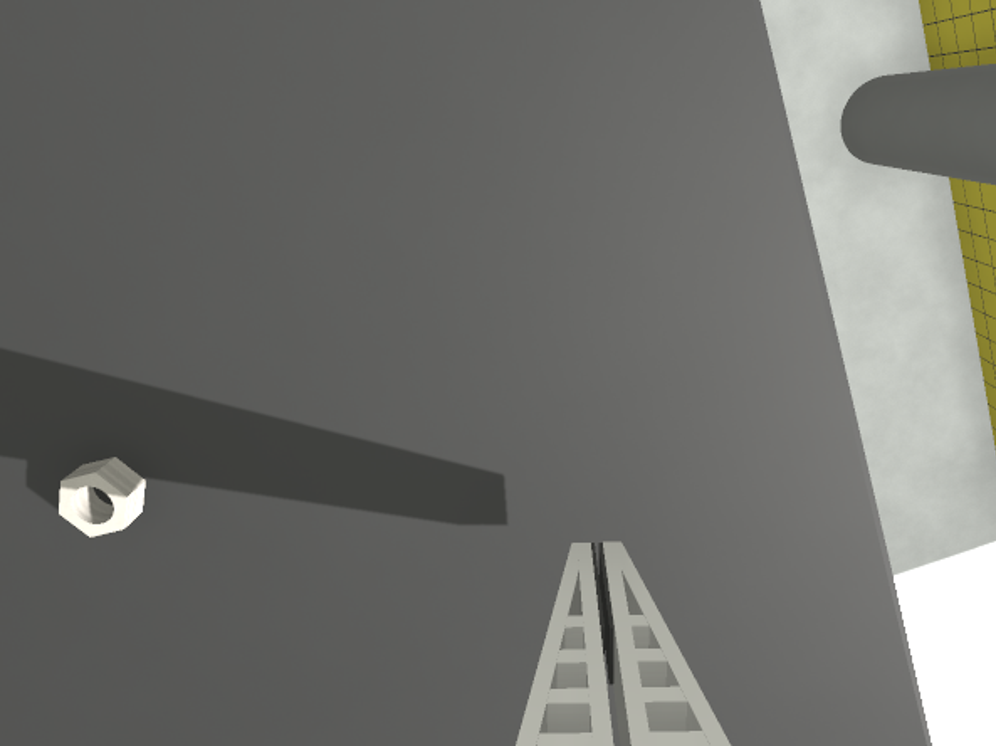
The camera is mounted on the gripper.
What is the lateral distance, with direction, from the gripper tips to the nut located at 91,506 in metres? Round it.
0.13 m left
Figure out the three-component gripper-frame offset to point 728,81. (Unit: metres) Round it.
0.03 m right; 0.10 m up; 0.02 m forward
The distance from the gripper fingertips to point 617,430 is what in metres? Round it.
0.03 m
